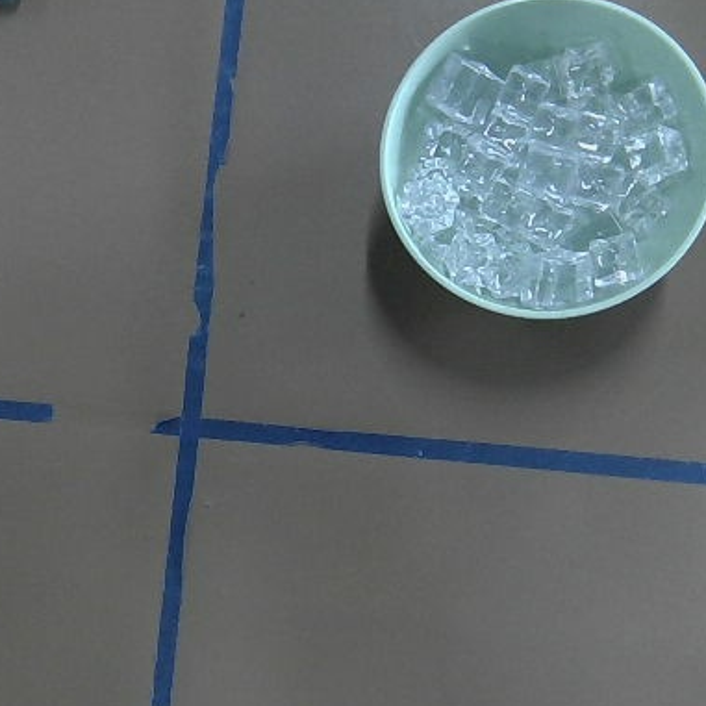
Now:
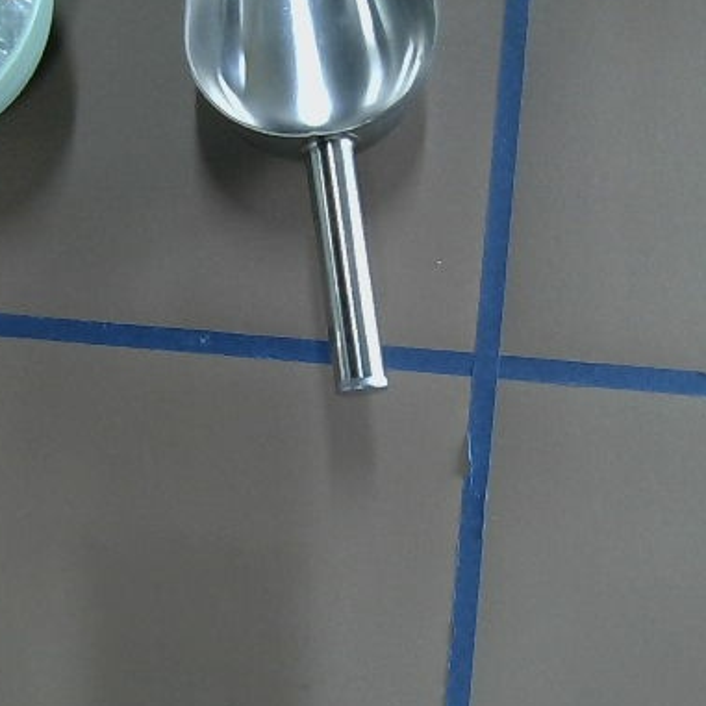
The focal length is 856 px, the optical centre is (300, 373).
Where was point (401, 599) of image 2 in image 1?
out of view
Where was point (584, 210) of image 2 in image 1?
out of view
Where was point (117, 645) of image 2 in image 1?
out of view
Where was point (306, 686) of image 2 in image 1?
out of view
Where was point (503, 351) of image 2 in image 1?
out of view
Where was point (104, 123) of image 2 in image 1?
[695, 273]
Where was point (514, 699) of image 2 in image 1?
out of view
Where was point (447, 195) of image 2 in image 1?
out of view
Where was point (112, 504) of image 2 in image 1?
out of view
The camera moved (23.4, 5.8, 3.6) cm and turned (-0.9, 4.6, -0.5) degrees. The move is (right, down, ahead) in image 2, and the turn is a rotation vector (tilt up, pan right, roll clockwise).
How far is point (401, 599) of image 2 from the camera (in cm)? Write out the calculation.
In image 1: out of view, so can't triangulate
Depth by eye ≈ 35.3 cm
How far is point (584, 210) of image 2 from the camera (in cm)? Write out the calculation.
In image 1: out of view, so can't triangulate
Depth by eye ≈ 35.6 cm
